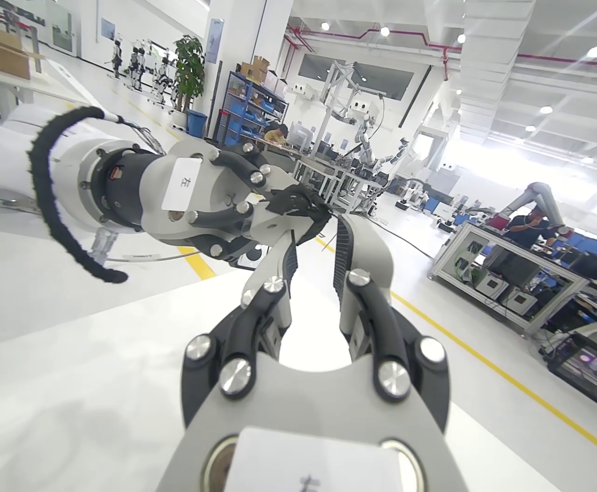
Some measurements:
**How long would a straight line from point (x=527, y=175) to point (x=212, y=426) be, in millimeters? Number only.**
7694

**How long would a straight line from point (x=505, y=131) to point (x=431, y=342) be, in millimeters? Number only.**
7958

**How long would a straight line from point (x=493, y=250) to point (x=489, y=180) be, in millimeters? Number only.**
3967

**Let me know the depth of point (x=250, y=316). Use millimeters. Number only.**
73

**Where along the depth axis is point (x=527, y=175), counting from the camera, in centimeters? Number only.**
531.7

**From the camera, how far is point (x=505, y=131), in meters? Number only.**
5.595

